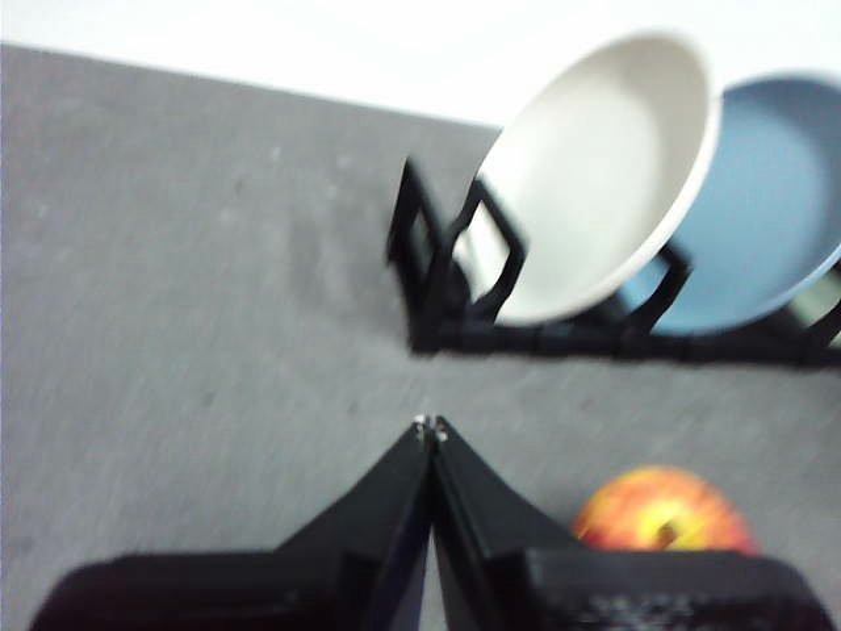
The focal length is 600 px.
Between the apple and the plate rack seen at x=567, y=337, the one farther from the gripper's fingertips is the plate rack.
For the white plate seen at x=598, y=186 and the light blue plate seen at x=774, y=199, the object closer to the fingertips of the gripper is the white plate.
